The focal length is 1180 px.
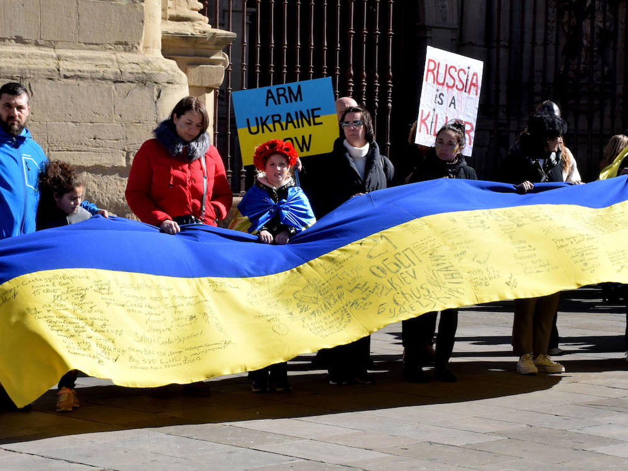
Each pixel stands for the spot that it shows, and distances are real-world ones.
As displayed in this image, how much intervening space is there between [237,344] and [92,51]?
4504 millimetres

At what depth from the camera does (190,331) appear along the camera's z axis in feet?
19.0

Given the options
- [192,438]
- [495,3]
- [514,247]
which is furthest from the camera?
[495,3]

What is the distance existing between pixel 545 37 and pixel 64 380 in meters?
10.2

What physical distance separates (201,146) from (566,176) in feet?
9.23

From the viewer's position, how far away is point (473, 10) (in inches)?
636

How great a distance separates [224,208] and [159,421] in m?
1.54

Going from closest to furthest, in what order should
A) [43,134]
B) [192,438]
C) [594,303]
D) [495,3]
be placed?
[192,438] < [43,134] < [594,303] < [495,3]

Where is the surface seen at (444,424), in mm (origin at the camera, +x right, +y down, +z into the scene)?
(641, 929, 5771)

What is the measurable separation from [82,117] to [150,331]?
4.23m

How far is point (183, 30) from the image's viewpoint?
37.5 feet

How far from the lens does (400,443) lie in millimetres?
5303

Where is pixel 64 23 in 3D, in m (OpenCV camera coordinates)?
(-2.00, -1.70, 9.51)

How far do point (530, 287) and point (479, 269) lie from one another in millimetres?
311

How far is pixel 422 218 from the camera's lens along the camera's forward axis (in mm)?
6706

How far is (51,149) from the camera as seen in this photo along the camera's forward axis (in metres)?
9.46

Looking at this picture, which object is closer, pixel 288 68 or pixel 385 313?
pixel 385 313

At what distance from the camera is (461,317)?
36.0 feet

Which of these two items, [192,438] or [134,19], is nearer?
[192,438]

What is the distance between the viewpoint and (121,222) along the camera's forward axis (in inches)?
254

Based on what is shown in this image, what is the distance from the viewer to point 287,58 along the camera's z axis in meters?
15.2

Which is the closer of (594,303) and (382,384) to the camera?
(382,384)

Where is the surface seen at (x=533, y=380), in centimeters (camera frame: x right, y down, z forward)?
(135, 89, 719)
